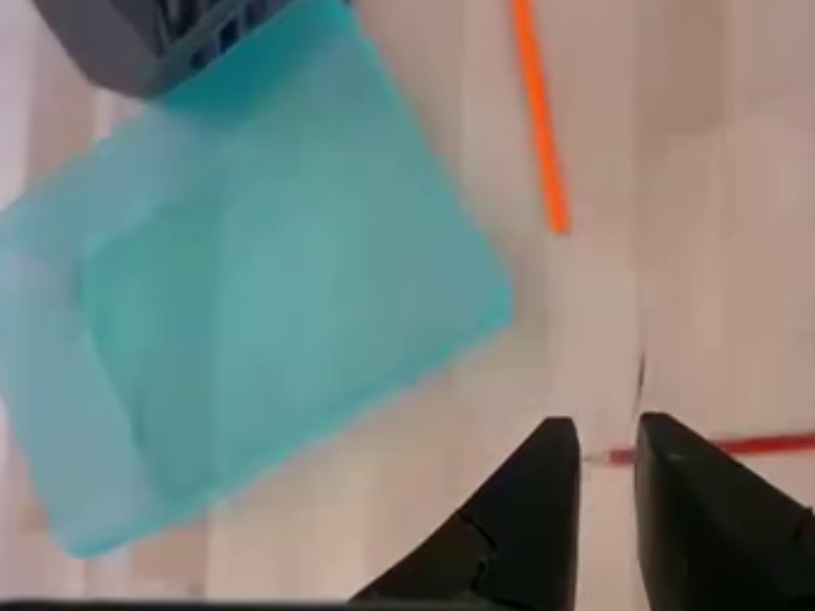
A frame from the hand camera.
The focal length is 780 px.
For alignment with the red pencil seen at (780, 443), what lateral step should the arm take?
Best guess: 11.5 cm right.
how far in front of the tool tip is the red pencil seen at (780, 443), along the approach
24.2 cm or so.
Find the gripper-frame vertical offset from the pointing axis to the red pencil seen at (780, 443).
The gripper should go 12.9 cm down.
